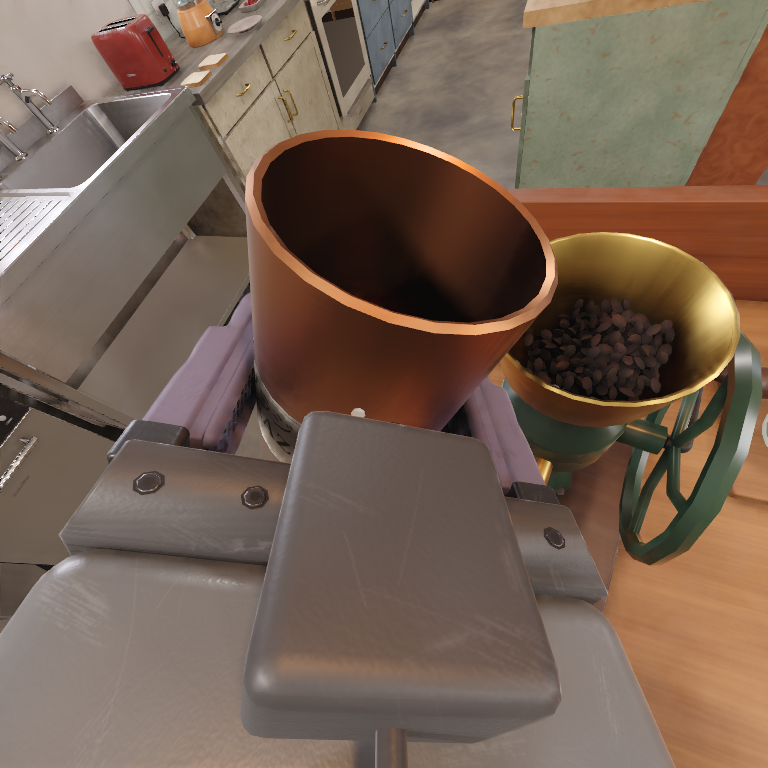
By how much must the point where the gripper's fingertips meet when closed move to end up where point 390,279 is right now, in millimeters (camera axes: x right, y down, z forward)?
(12, -24, -15)

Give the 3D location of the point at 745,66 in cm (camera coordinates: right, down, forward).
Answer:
(109.6, -96.3, 109.9)

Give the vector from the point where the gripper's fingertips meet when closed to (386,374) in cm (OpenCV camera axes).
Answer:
(1.0, 1.5, -8.2)

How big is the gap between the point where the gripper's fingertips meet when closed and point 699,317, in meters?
0.19

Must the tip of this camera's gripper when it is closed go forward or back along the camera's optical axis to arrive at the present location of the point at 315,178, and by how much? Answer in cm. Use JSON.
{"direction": "back", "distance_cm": 5.6}

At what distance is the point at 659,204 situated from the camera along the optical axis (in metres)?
0.45

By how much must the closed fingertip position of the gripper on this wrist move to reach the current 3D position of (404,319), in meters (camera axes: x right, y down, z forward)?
(0.013, 0.006, -0.094)

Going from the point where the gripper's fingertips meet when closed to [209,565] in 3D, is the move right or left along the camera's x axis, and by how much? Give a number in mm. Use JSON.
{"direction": "left", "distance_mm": 17}

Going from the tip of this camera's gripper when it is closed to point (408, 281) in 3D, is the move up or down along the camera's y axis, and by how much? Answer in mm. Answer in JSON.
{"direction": "up", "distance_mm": 23}

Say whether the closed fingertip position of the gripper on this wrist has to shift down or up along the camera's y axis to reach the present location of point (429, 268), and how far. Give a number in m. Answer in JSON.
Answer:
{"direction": "up", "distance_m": 0.025}

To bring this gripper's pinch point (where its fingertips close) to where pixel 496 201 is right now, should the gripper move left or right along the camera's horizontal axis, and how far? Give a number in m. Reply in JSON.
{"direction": "right", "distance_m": 0.042}

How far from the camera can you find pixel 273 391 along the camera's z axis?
0.336 feet

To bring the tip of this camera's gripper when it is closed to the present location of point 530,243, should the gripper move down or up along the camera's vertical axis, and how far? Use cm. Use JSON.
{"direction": "up", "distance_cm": 2.0}

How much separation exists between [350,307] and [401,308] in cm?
9.1

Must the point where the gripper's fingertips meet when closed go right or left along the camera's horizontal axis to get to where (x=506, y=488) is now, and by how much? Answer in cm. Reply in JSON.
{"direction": "right", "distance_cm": 4.3}

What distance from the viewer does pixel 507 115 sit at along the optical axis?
7.859 ft

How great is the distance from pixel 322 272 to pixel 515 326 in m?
0.08

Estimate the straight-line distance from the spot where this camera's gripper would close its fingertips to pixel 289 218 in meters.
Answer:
0.07

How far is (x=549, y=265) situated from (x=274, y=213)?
7.0 centimetres

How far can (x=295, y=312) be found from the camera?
0.233 ft
